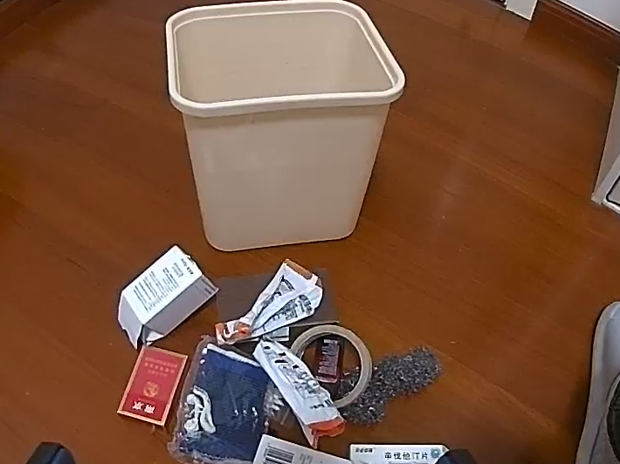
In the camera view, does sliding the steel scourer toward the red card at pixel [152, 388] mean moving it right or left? Left.
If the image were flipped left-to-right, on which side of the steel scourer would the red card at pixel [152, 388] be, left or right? Right.
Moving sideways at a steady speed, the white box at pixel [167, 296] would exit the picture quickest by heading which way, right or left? Left.
